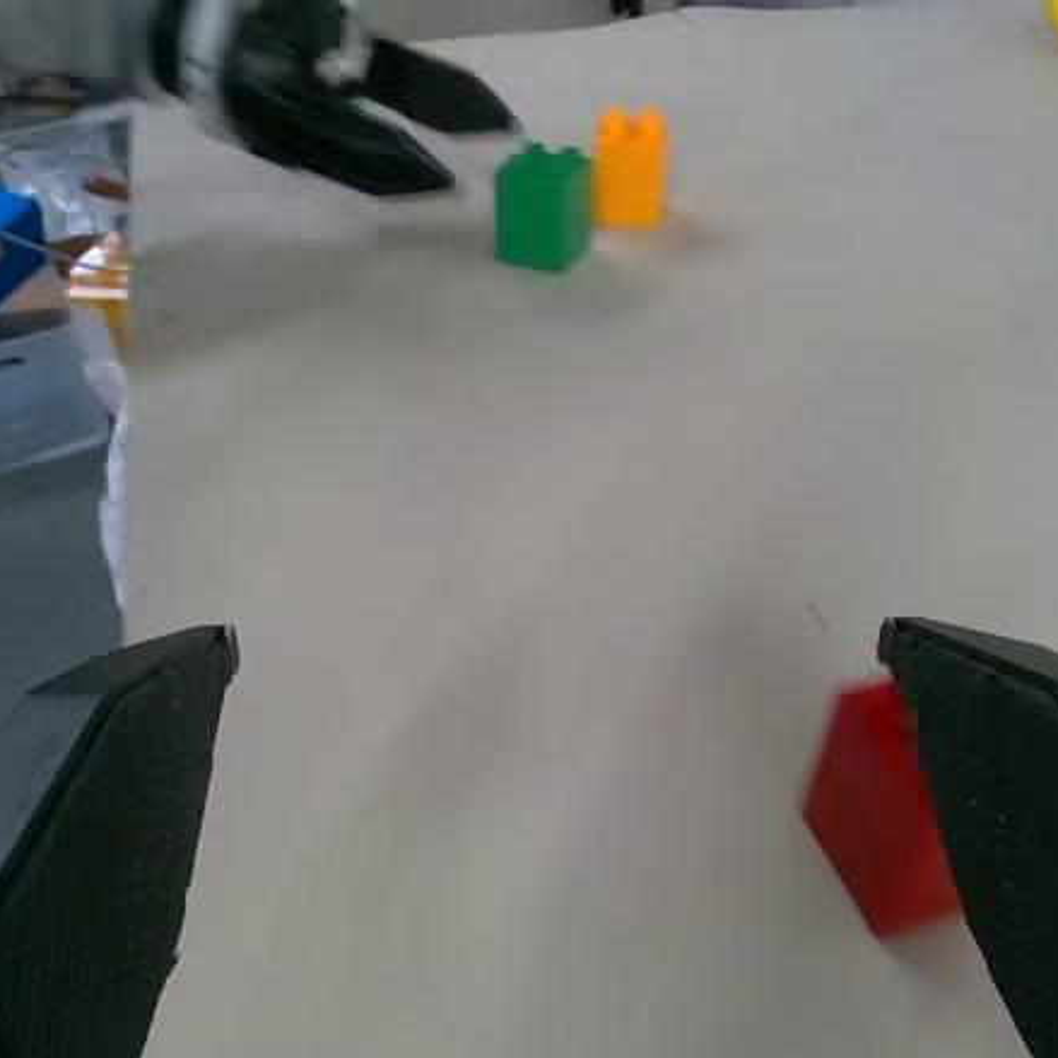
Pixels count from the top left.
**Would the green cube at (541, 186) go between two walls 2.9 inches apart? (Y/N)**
Y.

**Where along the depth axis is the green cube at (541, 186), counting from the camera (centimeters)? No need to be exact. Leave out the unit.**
36

